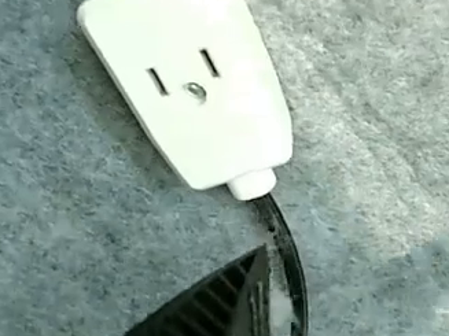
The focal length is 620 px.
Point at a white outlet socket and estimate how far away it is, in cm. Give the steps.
Position in the image: (187, 72)
Opposite edges: (132, 111), (266, 47)
Span in pixels = sqrt((266 - 132)^2 + (111 - 47)^2) = 148 px
Physical span ≈ 3.2 cm
Depth = focal length * physical span / span in pixels = 620 * 3.2 / 148 = 13.4 cm
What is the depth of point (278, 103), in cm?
13.9
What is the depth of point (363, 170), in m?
0.158
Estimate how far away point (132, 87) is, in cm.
13.1
